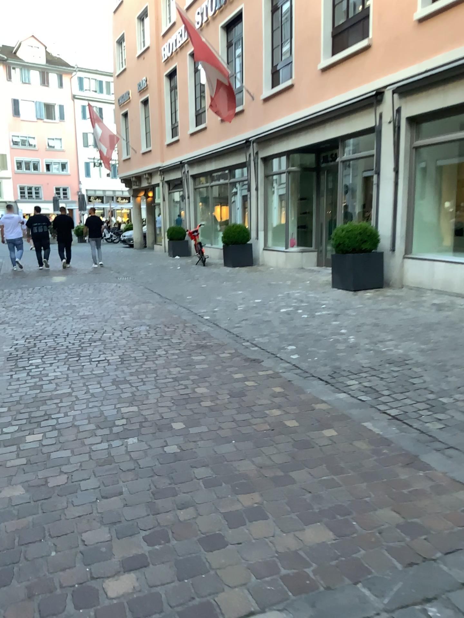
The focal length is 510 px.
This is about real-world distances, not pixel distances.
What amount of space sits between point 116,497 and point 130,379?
5.87 ft

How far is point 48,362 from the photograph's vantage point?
4.61 m

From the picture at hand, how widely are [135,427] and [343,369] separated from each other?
1.89 metres

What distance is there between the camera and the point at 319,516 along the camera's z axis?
210cm

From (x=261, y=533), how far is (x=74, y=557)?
70 centimetres

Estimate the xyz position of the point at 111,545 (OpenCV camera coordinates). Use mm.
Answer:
(-452, 919, 1939)

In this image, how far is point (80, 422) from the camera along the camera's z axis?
10.4 ft

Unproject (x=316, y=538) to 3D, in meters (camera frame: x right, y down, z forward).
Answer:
(0.32, 0.90, 1.95)

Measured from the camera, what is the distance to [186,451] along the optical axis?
274cm

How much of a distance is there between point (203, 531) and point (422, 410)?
1869 mm

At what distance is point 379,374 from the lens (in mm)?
4055

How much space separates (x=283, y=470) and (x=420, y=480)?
25.2 inches

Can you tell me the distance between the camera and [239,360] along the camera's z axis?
4.57 metres

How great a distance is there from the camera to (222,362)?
4496 mm

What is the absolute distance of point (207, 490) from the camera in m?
2.33

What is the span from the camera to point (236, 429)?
303 cm

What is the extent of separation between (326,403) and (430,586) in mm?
1809

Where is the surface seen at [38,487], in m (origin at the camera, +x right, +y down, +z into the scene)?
(-0.90, 0.87, 2.41)
